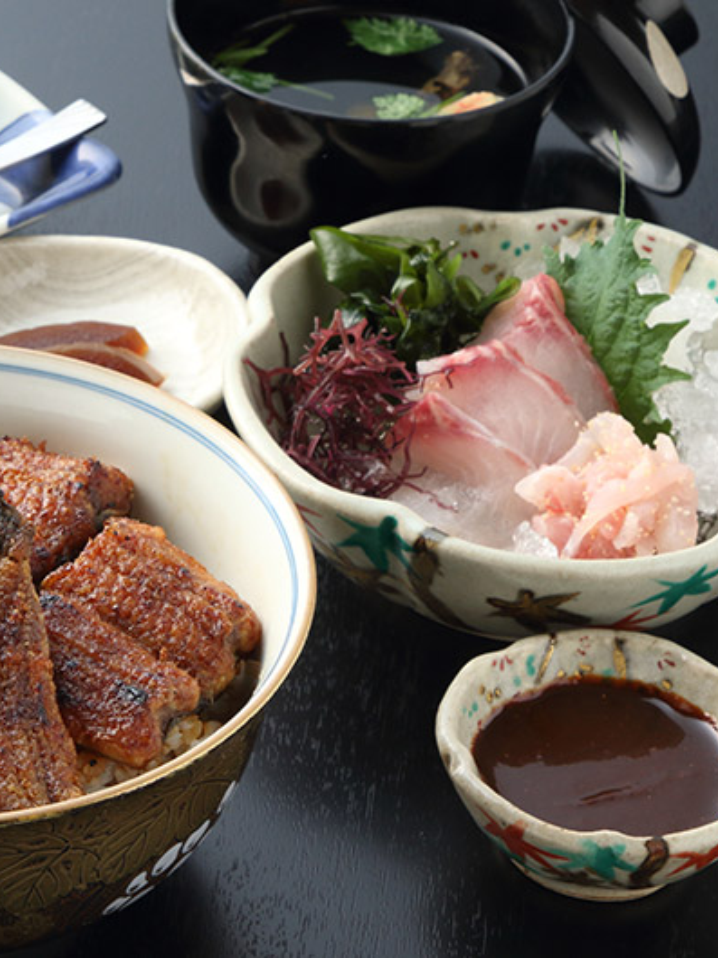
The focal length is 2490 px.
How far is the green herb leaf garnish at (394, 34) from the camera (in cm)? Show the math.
Opposite edges: (349, 36), (441, 36)
True span ≈ 2.8 cm
Apparent span = 441 - 349 = 92 px
Distance from the camera = focal length × true span / apparent span = 2490 × 2.8 / 92 = 75.8 cm
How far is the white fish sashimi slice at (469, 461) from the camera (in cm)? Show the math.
Opposite edges: (398, 433), (531, 515)
True span ≈ 4.0 cm
Apparent span = √((531 - 398)² + (515 - 433)²) = 156 px
Distance from the camera = focal length × true span / apparent span = 2490 × 4.0 / 156 = 63.8 cm
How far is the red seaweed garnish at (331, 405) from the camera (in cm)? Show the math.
Opposite edges: (312, 332), (395, 488)
True span ≈ 4.6 cm
Apparent span = √((395 - 312)² + (488 - 332)²) = 177 px
Distance from the camera = focal length × true span / apparent span = 2490 × 4.6 / 177 = 64.7 cm
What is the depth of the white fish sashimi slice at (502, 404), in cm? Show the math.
Opposite edges: (425, 360), (563, 453)
True span ≈ 4.3 cm
Apparent span = √((563 - 425)² + (453 - 360)²) = 166 px
Distance from the camera = focal length × true span / apparent span = 2490 × 4.3 / 166 = 64.5 cm
